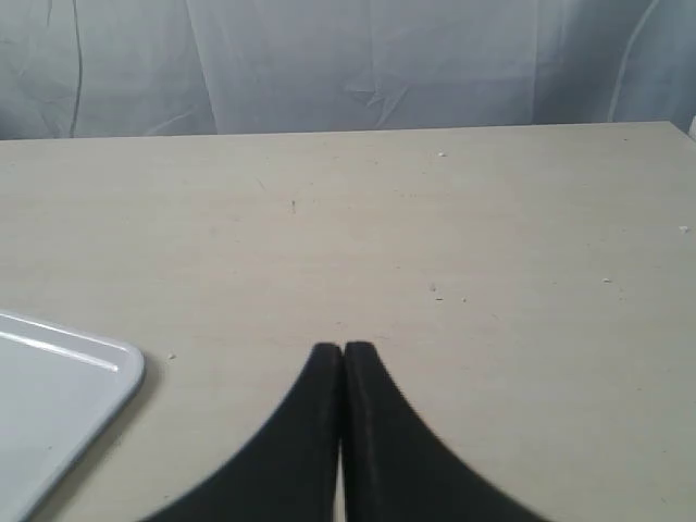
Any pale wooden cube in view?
No.
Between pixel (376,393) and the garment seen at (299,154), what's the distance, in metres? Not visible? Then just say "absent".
absent
Find the tray. Give the pixel, then the depth in metres. Not visible? Then just say "absent".
(65,381), 0.350 m
Depth-wise, pixel (619,60) or pixel (47,228): which comes first?
Pixel (47,228).
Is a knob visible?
No.
I'd like the distance from the camera to pixel (474,16). Use metres.
0.732 m.
